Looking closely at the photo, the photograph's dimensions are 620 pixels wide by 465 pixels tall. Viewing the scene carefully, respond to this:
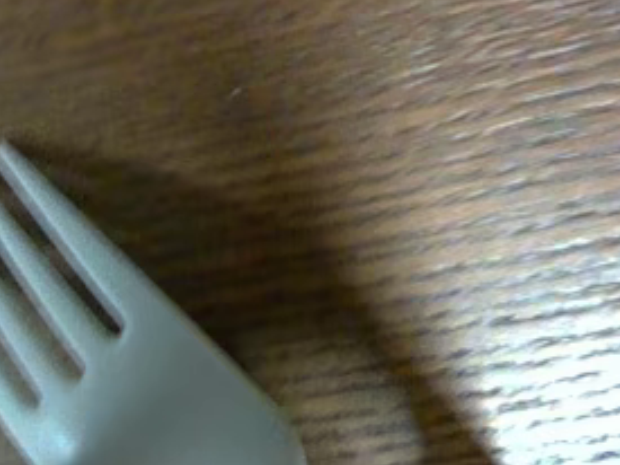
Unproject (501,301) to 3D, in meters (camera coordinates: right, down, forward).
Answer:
(0.022, 0.008, 0.088)

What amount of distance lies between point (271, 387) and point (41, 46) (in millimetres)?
47

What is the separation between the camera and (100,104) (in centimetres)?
7.8

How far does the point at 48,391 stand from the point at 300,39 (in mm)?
49

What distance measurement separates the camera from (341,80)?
80 mm

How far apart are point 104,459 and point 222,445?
14 millimetres

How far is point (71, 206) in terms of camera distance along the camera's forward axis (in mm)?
81

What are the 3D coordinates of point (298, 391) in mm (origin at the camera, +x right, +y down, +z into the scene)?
(-1, 20, 89)

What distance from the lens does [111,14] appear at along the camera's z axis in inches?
3.00

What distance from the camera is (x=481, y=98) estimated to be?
8.1cm

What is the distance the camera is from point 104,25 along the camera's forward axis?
0.076 m

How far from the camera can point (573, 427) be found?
0.093m

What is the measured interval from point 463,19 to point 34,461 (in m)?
0.072

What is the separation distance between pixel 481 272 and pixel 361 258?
0.014 m

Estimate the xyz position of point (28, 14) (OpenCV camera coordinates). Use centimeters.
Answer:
(-2.9, -2.3, 7.5)

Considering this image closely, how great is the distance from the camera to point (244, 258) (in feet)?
0.276

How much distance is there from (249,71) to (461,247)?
31mm

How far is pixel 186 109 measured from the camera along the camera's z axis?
79 millimetres
